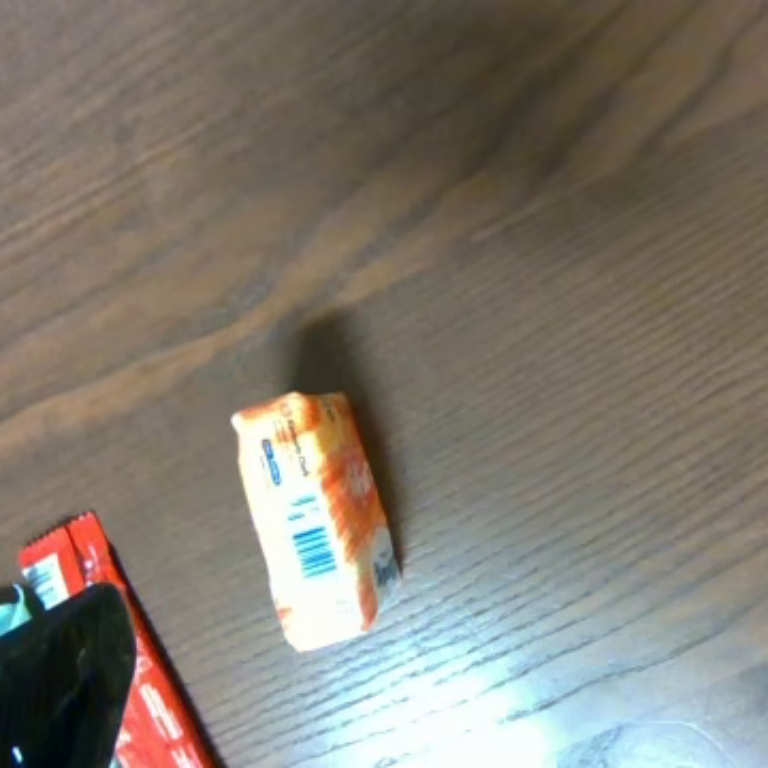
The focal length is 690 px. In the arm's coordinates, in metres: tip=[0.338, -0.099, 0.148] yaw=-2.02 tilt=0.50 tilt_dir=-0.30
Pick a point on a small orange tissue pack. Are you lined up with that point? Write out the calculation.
Small orange tissue pack: at (316, 510)
Going straight down, the gripper lands at: (502, 504)
Gap right in the picture ≈ -0.053 m
Gap up in the picture ≈ 0.003 m
Picture right, in the arm's axes = (cos(yaw), sin(yaw)) = (cos(-2.02), sin(-2.02)) = (-0.434, -0.901)
Picture up, in the arm's axes = (-sin(yaw), cos(yaw)) = (0.901, -0.434)
Move = gap right × picture right + gap up × picture up = -0.053 × (-0.434, -0.901) + 0.003 × (0.901, -0.434) = (0.026, 0.046) m
New position = tip + move = (0.338, -0.099) + (0.026, 0.046) = (0.364, -0.053) m
Length of the move = √(0.026² + 0.046²) = 0.053 m
Lined up (within 0.02 m)? 0.053 ≥ 0.02, so no
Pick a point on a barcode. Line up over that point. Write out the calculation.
Barcode: at (41, 574)
Going straight down, the gripper lands at: (502, 504)
Gap right in the picture ≈ -0.177 m
Gap up in the picture ≈ -0.030 m
Picture right, in the arm's axes = (cos(yaw), sin(yaw)) = (cos(-2.02), sin(-2.02)) = (-0.434, -0.901)
Picture up, in the arm's axes = (-sin(yaw), cos(yaw)) = (0.901, -0.434)
Move = gap right × picture right + gap up × picture up = -0.177 × (-0.434, -0.901) + (-0.030) × (0.901, -0.434) = (0.050, 0.172) m
New position = tip + move = (0.338, -0.099) + (0.050, 0.172) = (0.388, 0.073) m
Length of the move = √(0.050² + 0.172²) = 0.179 m
Already lined up (within 0.02 m)? 0.179 ≥ 0.02, so no
